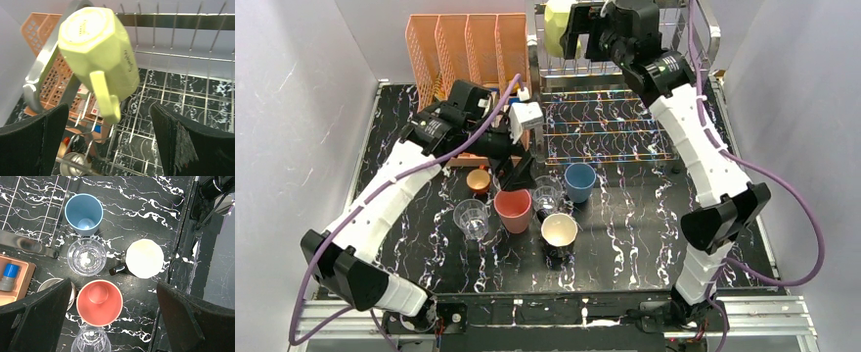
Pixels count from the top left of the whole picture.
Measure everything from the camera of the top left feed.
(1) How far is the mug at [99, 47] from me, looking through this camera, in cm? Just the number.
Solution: 12.8
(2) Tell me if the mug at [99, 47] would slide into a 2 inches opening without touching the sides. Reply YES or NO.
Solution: NO.
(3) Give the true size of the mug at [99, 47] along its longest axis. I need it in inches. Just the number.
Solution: 4.9
